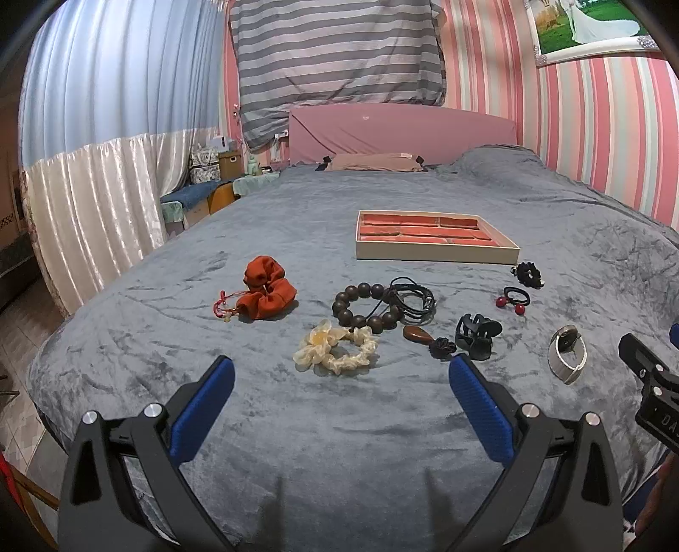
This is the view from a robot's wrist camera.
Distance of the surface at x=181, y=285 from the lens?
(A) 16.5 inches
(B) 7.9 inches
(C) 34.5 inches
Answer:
A
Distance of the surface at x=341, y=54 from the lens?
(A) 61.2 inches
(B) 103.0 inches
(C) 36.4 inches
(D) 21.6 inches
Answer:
A
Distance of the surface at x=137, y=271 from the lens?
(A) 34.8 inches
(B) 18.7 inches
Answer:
B
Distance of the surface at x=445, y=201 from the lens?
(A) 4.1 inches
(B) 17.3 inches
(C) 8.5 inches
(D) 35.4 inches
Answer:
D
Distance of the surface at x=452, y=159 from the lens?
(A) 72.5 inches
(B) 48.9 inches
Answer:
A
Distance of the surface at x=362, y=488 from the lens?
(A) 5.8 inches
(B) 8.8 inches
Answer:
A
